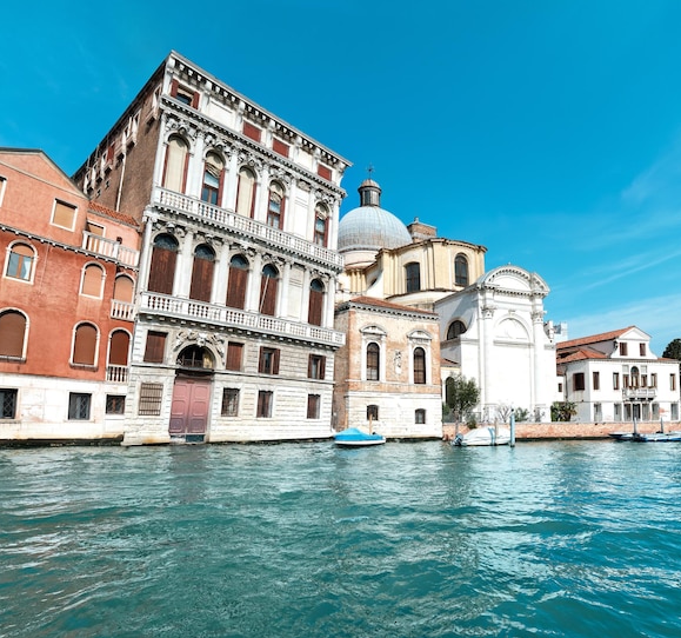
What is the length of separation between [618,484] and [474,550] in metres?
8.31

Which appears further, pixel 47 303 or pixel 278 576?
pixel 47 303

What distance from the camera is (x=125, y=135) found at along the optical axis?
21.1 m

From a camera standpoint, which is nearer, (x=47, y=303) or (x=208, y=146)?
(x=47, y=303)

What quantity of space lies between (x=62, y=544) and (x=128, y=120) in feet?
67.5

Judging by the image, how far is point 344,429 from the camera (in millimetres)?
22772

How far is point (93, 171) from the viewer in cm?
2458

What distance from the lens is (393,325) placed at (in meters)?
25.2

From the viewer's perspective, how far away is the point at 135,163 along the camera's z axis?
19.6 m

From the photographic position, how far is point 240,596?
422 centimetres

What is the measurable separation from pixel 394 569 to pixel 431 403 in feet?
68.3

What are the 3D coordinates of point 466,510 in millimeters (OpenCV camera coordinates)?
(2191, 3324, 8051)

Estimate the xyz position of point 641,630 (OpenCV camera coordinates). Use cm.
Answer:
(255, 264, 390)

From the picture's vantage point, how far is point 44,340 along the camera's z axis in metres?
14.4

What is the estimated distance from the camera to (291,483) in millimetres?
10099

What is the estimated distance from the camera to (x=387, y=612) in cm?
400

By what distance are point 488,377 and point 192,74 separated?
24.0 metres

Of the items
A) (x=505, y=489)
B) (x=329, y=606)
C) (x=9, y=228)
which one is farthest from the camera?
(x=9, y=228)

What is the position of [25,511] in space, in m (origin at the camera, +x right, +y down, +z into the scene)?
(-4.49, 2.74, 6.72)

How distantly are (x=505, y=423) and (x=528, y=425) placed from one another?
4.67 ft

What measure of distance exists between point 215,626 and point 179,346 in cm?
1441

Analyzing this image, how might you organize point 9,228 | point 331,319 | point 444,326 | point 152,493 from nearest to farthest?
point 152,493 → point 9,228 → point 331,319 → point 444,326
